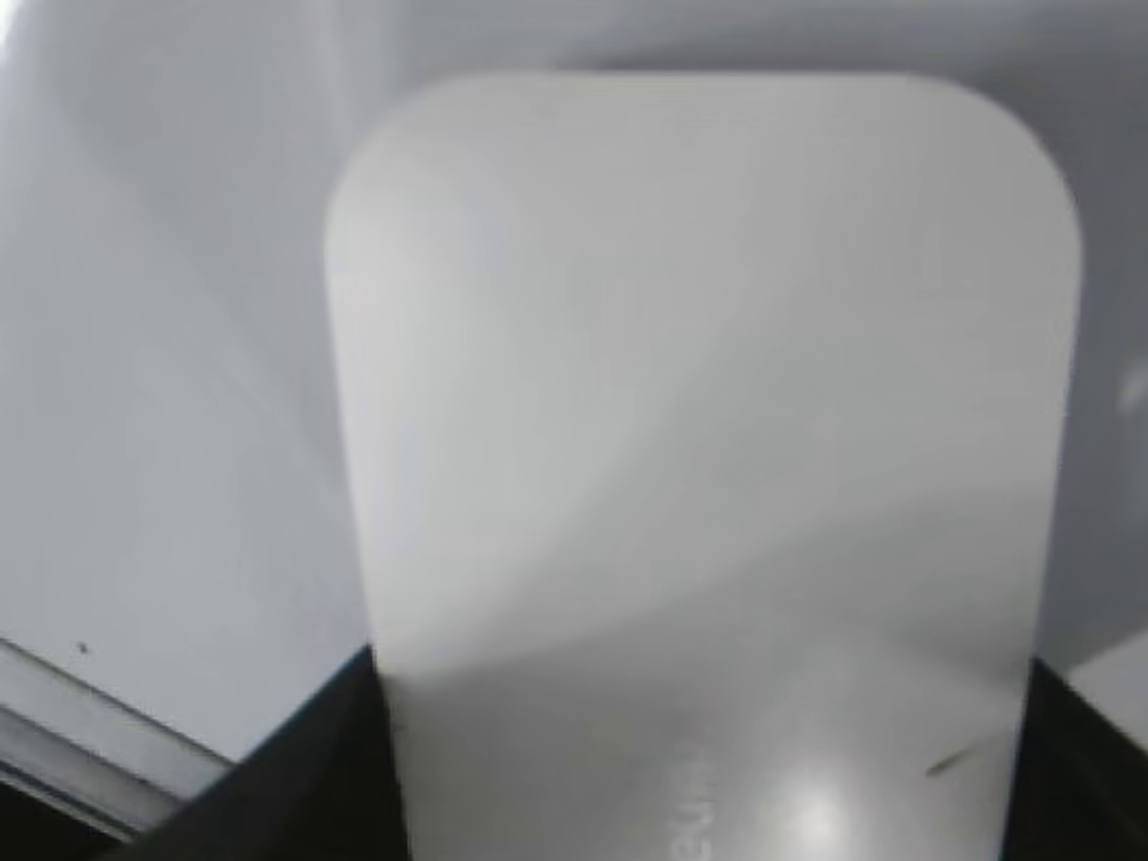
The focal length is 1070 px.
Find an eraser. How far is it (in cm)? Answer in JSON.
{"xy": [700, 480], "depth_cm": 9.3}
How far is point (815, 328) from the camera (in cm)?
8.7
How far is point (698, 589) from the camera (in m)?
0.10
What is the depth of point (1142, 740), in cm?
13.8
